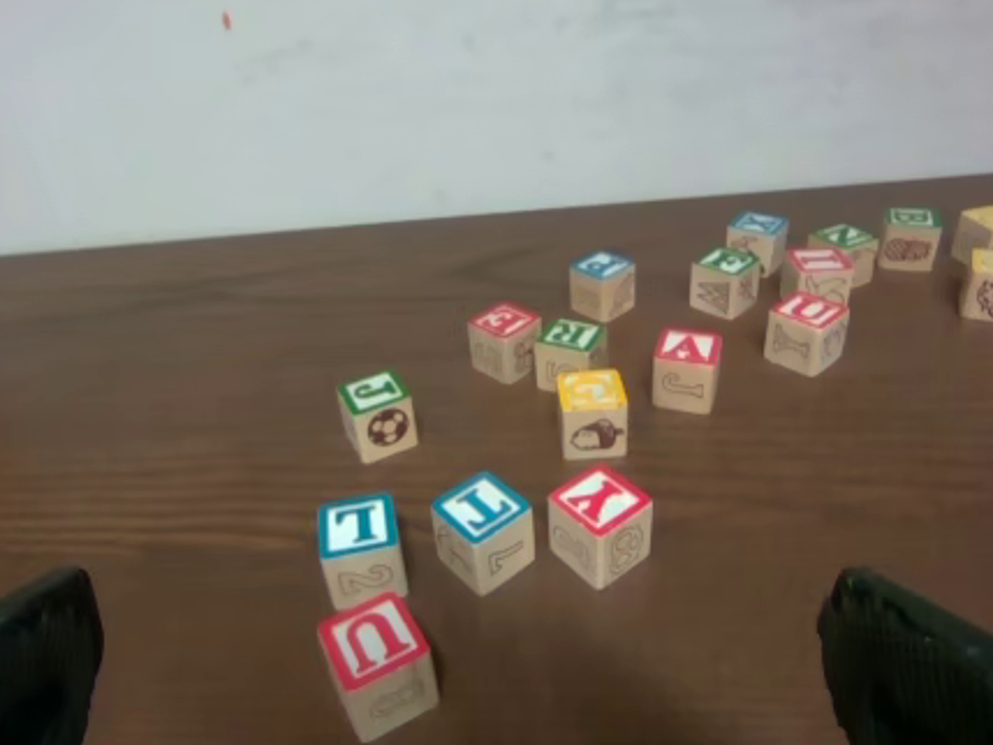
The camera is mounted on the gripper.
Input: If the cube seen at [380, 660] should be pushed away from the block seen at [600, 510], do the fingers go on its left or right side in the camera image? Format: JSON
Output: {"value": "right"}
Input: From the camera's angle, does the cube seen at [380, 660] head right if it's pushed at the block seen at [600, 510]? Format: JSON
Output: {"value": "yes"}
